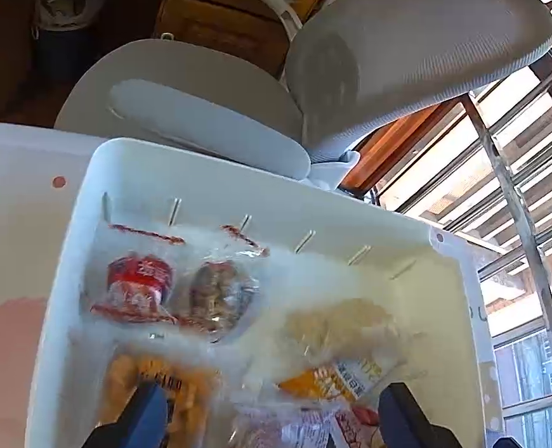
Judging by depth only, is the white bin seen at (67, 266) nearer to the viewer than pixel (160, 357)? yes
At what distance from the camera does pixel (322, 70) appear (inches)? roughly 26.9 in
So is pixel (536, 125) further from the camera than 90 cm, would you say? no
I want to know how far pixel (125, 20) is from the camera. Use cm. roughly 112.4 cm
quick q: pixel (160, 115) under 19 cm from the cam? no
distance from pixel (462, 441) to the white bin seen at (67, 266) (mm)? roughly 316 mm
